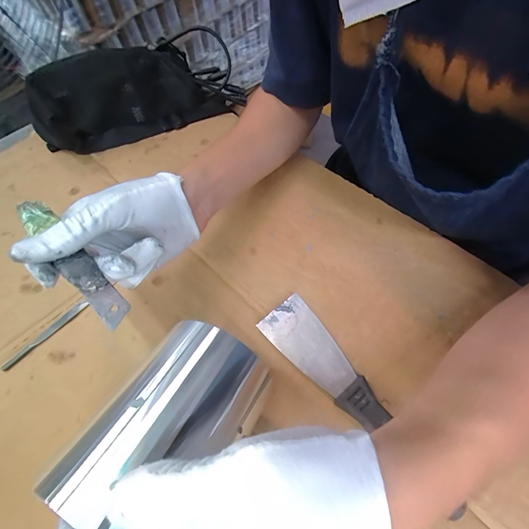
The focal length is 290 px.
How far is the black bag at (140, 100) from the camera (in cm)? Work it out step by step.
Edges: (25, 81), (231, 111)
Real size across the line of sight ≈ 29.5 cm
Apparent size = √((231 − 25)² + (111 − 81)²) = 208 px
Distance = focal length × real size / apparent size = 290 × 29.5 / 208 = 41.1 cm
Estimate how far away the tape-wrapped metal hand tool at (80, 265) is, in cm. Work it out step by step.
Edges: (21, 203), (120, 322)
Real size across the line of sight ≈ 10.6 cm
Apparent size = √((120 − 21)² + (322 − 203)²) = 155 px
Distance = focal length × real size / apparent size = 290 × 10.6 / 155 = 19.8 cm
